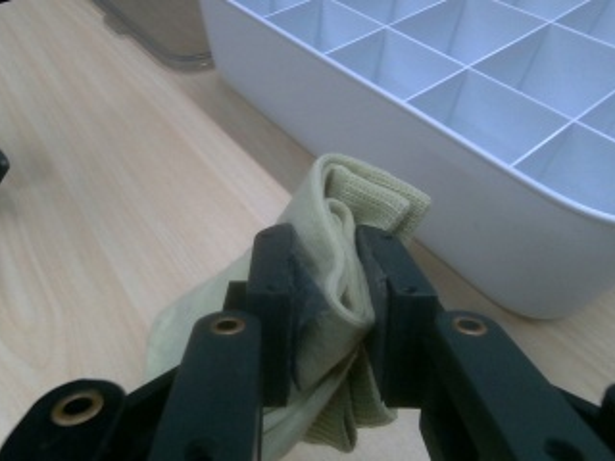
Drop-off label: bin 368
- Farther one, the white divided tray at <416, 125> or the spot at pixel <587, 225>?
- the white divided tray at <416, 125>
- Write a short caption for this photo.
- A black gripper pinches a folded pale green fabric item beside a white compartmented container.
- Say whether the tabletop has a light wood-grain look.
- Yes, it does.
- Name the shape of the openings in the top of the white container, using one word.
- Square
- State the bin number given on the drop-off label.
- The drop-off label gives bin 368.
